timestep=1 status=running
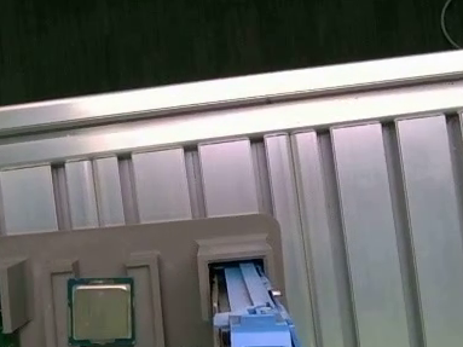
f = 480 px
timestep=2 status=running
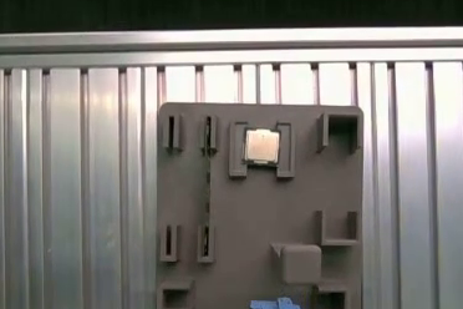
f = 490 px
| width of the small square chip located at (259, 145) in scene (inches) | 1.3 |
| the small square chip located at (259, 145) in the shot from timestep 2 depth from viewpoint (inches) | 19.1 |
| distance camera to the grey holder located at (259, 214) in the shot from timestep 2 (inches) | 19.5 |
